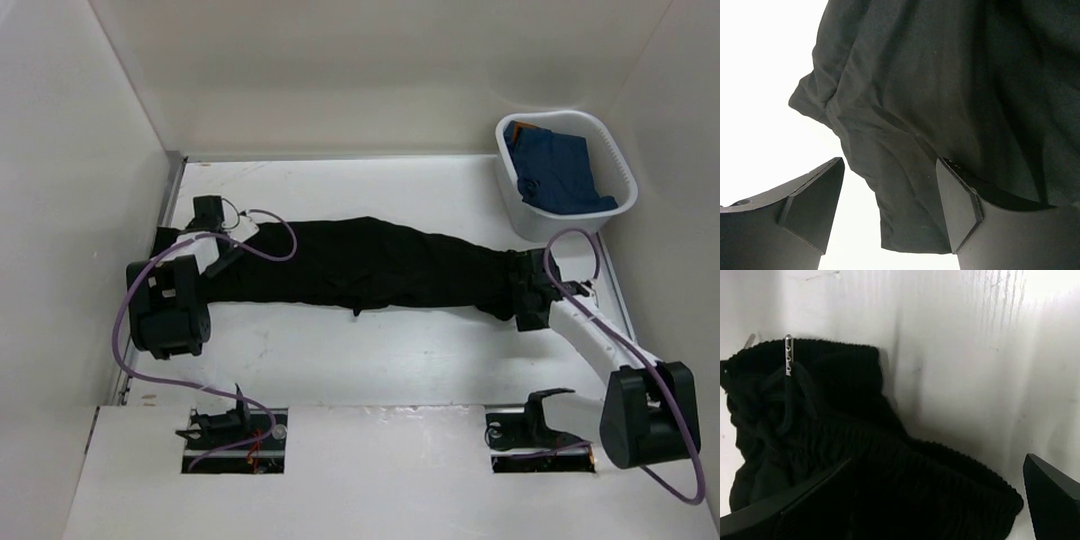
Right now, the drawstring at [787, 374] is 8.5 centimetres from the gripper tips.
